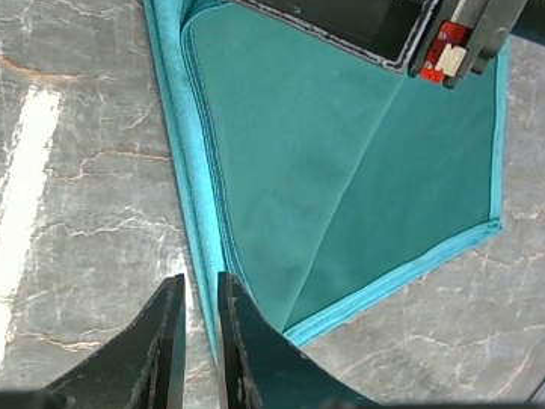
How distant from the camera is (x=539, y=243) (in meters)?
0.506

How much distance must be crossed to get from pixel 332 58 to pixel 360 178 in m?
0.075

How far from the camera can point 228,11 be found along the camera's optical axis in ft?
0.866

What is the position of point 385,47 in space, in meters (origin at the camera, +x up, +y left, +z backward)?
(0.054, -0.039, -0.211)

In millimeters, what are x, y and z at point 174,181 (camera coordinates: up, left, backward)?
(11, 46, -275)

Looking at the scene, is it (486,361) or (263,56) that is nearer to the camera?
(263,56)

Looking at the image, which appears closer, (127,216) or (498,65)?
(127,216)

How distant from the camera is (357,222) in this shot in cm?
35.9

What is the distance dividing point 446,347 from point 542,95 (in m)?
0.197

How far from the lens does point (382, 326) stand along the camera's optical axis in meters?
0.410

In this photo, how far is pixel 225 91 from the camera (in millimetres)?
276

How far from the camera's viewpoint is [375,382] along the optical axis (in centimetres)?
42.6

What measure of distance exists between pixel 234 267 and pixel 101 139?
9.8cm

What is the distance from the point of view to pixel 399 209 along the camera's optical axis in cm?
37.8

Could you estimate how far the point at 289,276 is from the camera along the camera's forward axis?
1.107 feet

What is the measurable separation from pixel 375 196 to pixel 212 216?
118 mm

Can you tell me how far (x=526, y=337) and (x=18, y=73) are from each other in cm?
48.7

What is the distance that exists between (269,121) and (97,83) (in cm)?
9.2

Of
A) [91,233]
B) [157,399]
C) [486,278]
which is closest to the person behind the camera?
[157,399]

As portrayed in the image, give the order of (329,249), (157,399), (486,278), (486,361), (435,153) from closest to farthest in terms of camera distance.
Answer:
(157,399), (329,249), (435,153), (486,278), (486,361)

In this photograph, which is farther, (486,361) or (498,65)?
(486,361)

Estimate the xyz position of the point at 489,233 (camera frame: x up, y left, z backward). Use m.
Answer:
(-0.020, -0.152, -0.435)

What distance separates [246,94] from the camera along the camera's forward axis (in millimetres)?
284
